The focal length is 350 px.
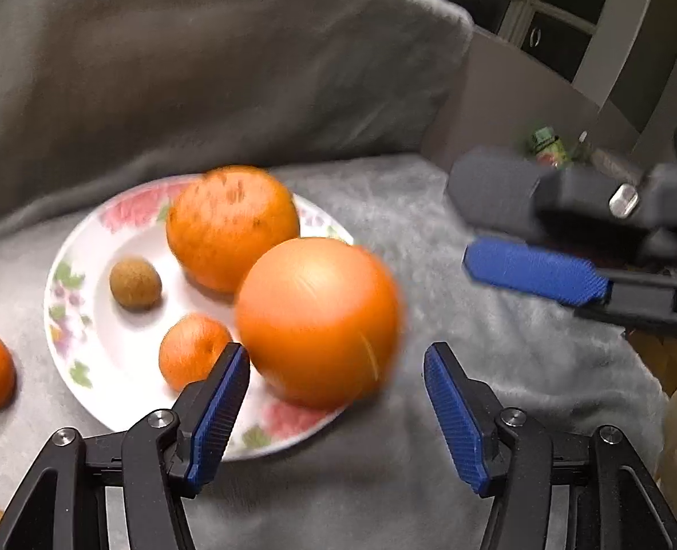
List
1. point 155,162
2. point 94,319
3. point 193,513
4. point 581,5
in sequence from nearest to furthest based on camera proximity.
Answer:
point 193,513
point 94,319
point 155,162
point 581,5

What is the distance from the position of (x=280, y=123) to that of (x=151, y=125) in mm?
114

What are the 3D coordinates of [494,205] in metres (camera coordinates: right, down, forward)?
(0.034, -0.015, 0.070)

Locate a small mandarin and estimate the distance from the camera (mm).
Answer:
[191,349], 137 mm

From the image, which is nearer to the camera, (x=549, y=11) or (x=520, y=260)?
(x=520, y=260)

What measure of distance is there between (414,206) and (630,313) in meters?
0.236

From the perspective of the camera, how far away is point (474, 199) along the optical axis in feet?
0.237

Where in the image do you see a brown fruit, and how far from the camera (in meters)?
[134,283], 0.161 meters

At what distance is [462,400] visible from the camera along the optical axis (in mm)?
86

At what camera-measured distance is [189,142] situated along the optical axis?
25.0cm

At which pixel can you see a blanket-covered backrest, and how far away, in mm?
[171,78], 199 mm

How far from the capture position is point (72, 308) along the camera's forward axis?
0.451 feet

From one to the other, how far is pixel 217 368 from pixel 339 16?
0.915 ft

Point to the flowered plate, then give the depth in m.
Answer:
(114,335), 0.151 m

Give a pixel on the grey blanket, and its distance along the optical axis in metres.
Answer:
(401, 507), 0.136 metres

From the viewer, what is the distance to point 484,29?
52.64 inches

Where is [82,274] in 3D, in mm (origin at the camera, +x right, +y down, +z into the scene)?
(-138, 1, 153)

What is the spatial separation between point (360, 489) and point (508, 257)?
120 mm

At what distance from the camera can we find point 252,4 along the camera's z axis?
19.1 centimetres

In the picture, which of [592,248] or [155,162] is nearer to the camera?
[592,248]

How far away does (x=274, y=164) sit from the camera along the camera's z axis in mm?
314

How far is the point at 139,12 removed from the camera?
0.486 feet
